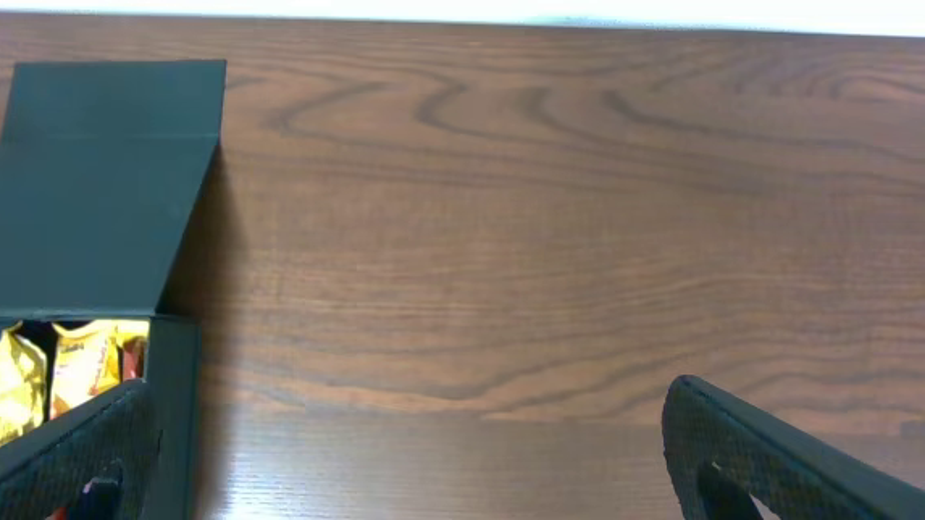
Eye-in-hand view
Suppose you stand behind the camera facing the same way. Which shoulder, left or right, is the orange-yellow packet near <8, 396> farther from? Right
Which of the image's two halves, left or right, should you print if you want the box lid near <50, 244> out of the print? Right
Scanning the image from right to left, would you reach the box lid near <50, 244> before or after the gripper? After
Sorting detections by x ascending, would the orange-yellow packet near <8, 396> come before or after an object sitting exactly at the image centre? Before
